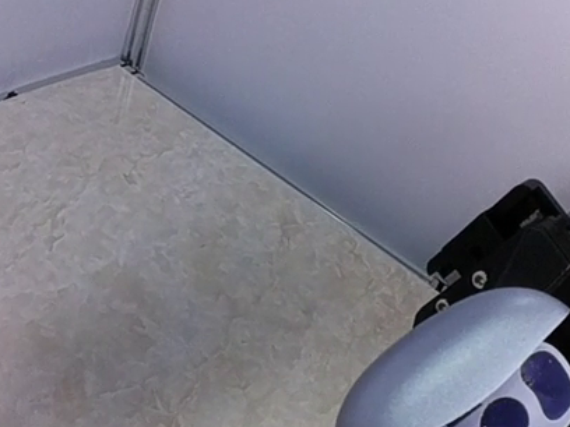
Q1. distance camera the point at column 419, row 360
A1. 0.09 metres.

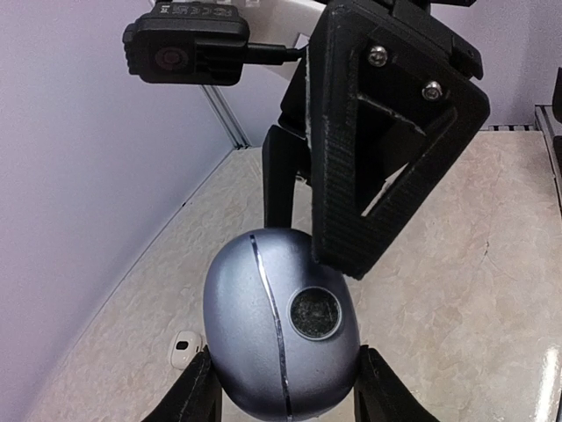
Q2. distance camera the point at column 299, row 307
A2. 0.08 metres.

